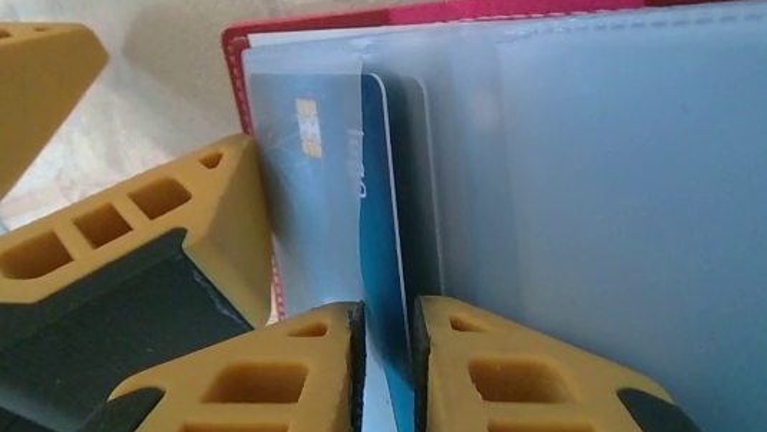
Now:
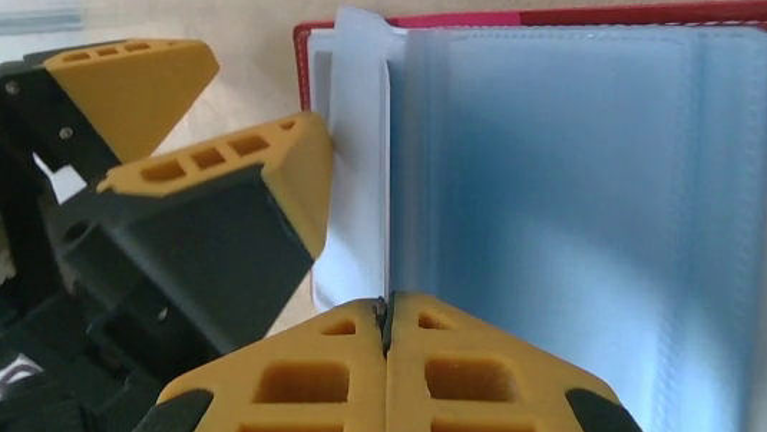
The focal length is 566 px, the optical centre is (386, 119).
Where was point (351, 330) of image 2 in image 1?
on the gripper
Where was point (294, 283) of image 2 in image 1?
hidden
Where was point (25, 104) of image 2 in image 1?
out of view
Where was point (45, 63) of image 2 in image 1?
out of view
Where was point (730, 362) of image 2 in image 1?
out of view
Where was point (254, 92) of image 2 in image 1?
[147, 62]
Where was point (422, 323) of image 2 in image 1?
on the gripper
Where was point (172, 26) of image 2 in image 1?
out of view
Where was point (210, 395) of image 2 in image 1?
on the gripper
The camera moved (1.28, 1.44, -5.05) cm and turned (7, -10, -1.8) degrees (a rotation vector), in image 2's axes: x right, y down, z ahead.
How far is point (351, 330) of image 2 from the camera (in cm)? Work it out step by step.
Match in image 1: it moves with the camera, so can't triangulate
Depth by eye ≈ 8.1 cm
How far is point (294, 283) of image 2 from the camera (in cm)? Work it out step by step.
Match in image 1: hidden, so can't triangulate
Depth by eye ≈ 15.5 cm
